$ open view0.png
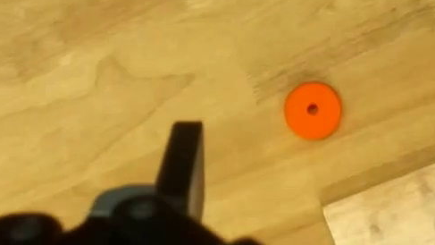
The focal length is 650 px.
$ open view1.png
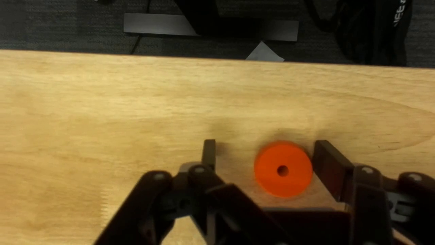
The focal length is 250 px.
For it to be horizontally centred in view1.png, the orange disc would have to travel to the left.
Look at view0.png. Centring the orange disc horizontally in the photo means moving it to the left.
